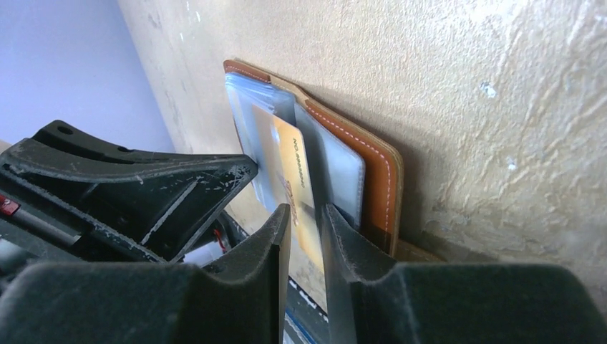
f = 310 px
fingertips to the gold credit card along approach axis ... 0.027 m
the gold credit card side-to-side offset ... 0.012 m left
